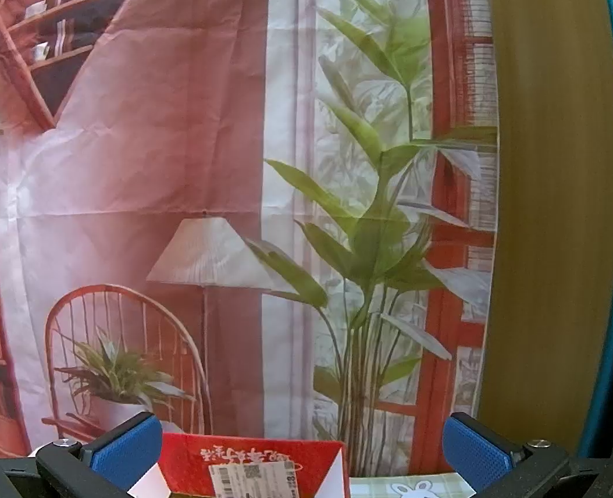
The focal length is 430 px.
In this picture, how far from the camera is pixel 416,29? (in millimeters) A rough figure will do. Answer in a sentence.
The z-distance from the camera to pixel 416,29 is 671 mm.
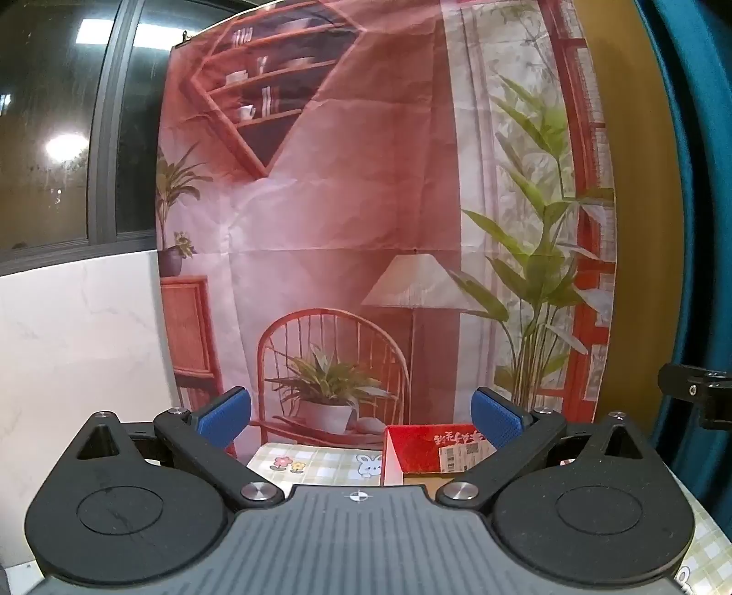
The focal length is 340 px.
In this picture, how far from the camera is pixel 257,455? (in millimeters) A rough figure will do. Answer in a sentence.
The z-distance from the camera to pixel 257,455 is 696 mm.
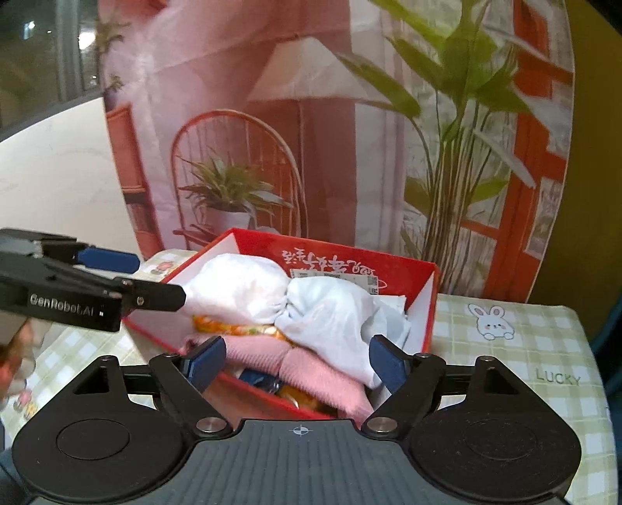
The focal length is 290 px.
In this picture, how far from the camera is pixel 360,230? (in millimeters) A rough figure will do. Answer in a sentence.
The z-distance from the camera to pixel 360,230 is 582 mm.
